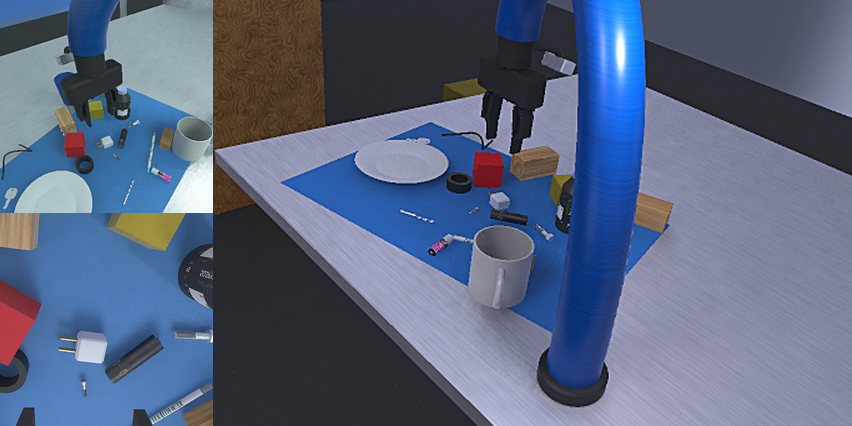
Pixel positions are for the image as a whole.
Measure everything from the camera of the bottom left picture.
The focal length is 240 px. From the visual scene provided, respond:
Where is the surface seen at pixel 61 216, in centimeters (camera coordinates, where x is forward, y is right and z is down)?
(21.4, -4.0, -9.3)

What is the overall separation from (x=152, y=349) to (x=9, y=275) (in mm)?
161

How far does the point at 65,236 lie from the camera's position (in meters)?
0.220

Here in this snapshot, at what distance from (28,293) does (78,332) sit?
0.215 feet

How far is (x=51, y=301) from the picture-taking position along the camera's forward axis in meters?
0.238

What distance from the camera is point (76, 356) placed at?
0.241 metres

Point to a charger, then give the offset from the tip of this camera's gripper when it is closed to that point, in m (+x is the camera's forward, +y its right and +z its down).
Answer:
[87,347], offset (0.090, -0.005, -0.036)

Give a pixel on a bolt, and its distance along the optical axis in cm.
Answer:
[84, 383], 26.7 cm

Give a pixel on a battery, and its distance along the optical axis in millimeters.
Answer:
(134, 358), 255 millimeters

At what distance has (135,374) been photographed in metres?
0.282

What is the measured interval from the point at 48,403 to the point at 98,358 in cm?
9.2

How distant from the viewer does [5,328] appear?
188mm

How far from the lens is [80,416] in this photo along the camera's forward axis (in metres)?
0.291

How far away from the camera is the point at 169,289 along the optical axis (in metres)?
0.253

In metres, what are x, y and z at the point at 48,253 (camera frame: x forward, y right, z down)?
(0.222, -0.055, -0.063)

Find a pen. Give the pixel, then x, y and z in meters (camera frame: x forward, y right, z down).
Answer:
[181,403], at (0.297, 0.087, 0.099)

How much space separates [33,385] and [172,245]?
8.23 inches

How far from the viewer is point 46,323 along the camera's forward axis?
245mm
